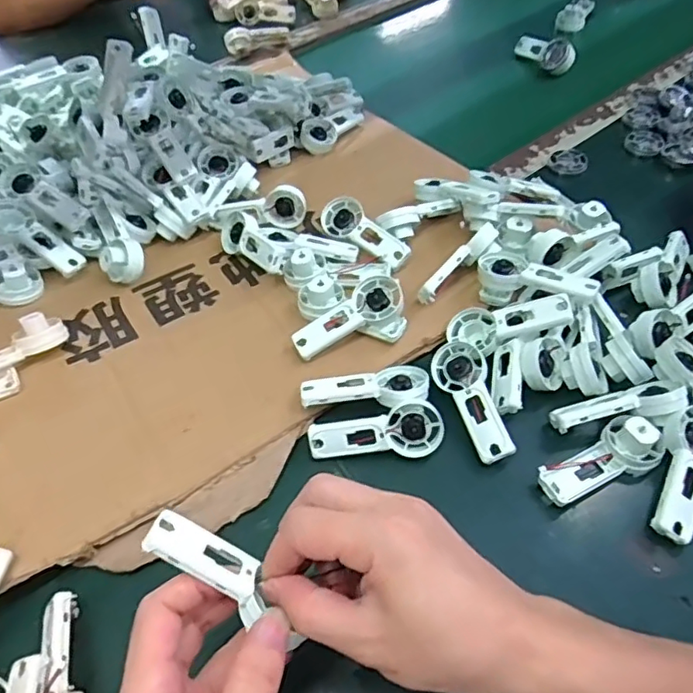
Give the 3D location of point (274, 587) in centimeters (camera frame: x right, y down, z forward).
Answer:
(-3.4, 11.4, 27.7)

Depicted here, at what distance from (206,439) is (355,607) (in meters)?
0.202

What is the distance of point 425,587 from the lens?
0.805 feet

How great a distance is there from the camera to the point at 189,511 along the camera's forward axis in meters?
0.391

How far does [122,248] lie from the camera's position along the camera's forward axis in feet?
1.679

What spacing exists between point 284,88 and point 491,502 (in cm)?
50.4

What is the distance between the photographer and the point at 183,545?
0.280m

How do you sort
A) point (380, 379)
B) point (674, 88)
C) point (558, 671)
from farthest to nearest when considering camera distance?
1. point (674, 88)
2. point (380, 379)
3. point (558, 671)

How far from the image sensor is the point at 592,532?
0.379 meters

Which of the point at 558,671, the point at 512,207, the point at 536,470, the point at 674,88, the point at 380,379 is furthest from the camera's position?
the point at 674,88

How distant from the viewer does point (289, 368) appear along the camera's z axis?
0.462 m

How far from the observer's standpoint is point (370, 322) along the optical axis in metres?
0.462

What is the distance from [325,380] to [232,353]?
90 mm

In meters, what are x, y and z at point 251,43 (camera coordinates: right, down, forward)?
(-0.136, -0.434, 0.838)

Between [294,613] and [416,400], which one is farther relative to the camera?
[416,400]

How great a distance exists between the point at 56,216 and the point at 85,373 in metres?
0.166

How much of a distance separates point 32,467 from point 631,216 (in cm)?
62.4

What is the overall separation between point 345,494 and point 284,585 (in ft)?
0.165

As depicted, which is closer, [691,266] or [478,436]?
[478,436]

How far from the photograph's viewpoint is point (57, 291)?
529 mm

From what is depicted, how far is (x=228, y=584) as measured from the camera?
10.96 inches

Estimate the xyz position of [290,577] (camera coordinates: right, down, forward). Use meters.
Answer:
(-0.026, 0.109, 0.275)

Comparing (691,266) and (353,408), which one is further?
(691,266)
